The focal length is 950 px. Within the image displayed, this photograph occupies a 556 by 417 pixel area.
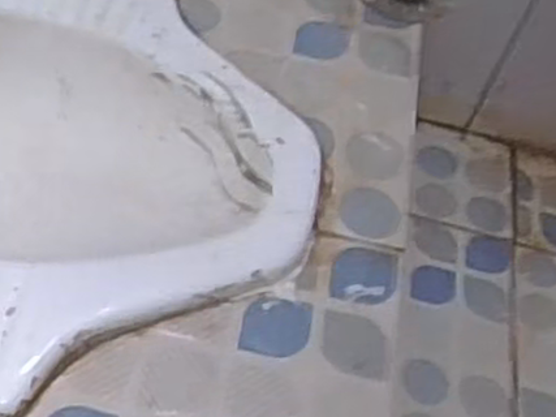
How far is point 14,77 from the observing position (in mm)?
680

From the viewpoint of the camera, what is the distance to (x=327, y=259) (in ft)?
2.028

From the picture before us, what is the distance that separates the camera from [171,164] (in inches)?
26.53

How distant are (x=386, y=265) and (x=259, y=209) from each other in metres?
0.087

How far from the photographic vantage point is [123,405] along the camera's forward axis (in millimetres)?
533

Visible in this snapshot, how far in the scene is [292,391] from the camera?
56.4 cm

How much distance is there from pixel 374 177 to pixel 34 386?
0.273 m

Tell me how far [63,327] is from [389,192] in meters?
0.243

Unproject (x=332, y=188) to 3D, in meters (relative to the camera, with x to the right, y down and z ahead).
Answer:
(0.035, -0.014, 0.655)

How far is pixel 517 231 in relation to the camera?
947mm

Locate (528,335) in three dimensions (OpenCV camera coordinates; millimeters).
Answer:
(214, 110, 873)

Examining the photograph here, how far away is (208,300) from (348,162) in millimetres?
154

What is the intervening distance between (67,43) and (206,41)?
10.5 cm

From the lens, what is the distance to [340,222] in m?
0.638

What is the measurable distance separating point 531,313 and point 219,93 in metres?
0.385

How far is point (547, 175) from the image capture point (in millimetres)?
1005

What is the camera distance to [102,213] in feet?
2.244

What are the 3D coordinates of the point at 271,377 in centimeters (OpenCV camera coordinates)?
(-0.5, 9.9, 56.8)
